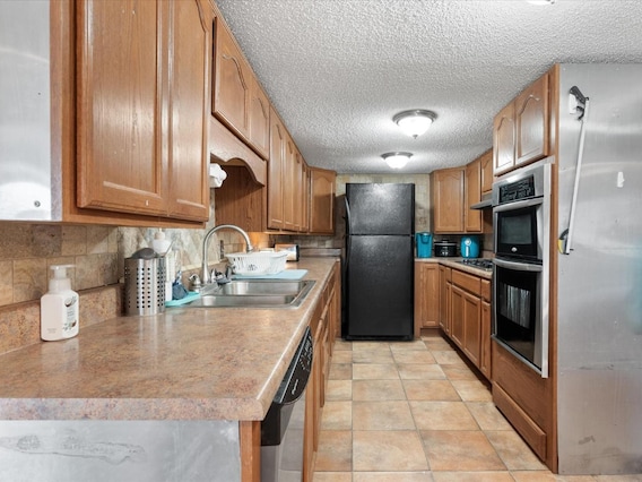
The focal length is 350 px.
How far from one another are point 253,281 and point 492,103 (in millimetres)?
1915

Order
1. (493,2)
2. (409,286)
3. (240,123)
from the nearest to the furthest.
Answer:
(493,2) → (240,123) → (409,286)

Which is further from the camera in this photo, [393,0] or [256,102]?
[256,102]

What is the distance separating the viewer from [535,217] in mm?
1836

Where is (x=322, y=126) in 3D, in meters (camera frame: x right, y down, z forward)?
(0.02, -0.92, 2.80)

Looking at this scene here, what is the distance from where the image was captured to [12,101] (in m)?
0.65

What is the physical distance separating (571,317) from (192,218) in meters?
1.84

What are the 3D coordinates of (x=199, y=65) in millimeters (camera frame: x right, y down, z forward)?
(-422, -613, 1238)

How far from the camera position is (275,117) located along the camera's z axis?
2.42 metres

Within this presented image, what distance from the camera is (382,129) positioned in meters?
2.85

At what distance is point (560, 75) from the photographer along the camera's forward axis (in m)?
1.72

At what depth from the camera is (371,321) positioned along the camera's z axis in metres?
3.94

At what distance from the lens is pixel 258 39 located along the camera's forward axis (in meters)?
1.60

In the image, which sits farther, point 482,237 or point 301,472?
point 482,237

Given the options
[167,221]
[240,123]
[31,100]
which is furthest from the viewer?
[240,123]

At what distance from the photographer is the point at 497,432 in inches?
82.1

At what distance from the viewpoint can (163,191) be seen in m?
0.99

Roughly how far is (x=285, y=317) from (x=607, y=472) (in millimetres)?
1904

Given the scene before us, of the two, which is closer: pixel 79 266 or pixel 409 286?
pixel 79 266

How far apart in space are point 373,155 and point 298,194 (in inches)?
36.5

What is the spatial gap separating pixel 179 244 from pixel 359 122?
5.36 ft

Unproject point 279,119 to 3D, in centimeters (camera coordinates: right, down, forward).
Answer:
(-30, -89, 257)

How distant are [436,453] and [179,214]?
6.01 feet
